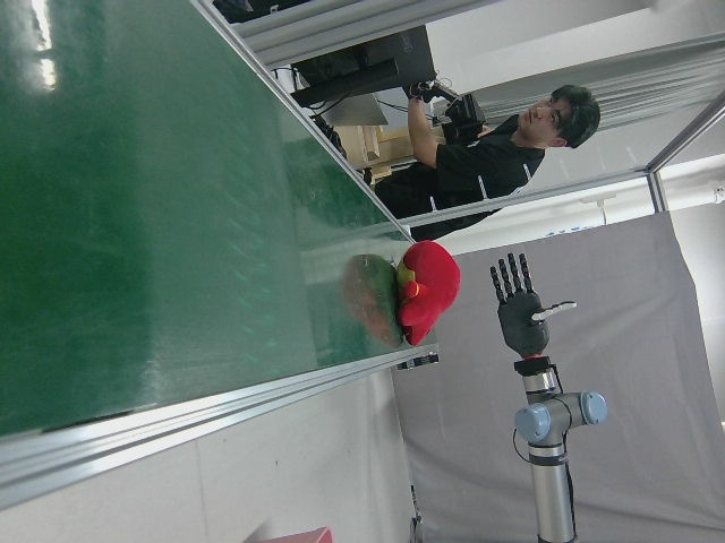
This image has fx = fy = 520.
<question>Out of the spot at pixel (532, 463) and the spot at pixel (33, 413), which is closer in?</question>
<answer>the spot at pixel (33, 413)</answer>
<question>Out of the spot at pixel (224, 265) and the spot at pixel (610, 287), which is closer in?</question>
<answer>the spot at pixel (224, 265)</answer>
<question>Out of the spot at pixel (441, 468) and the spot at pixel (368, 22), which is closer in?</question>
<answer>the spot at pixel (368, 22)</answer>
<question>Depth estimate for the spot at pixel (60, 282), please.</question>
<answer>around 18.6 cm</answer>
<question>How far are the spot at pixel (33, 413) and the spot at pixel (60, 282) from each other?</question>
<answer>around 4.6 cm</answer>
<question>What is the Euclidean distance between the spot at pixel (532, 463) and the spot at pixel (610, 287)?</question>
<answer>around 68.6 cm</answer>
